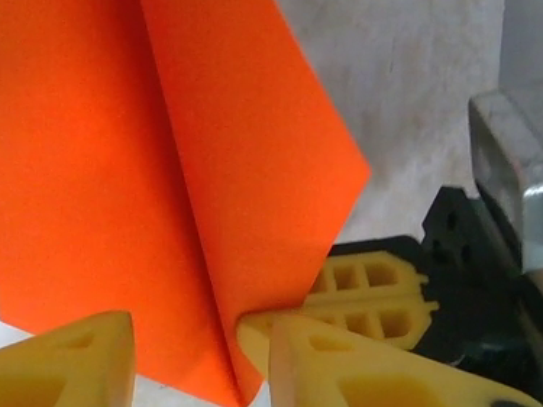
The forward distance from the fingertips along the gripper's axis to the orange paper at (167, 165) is 92 mm.
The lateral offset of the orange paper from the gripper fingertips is 11 mm left.
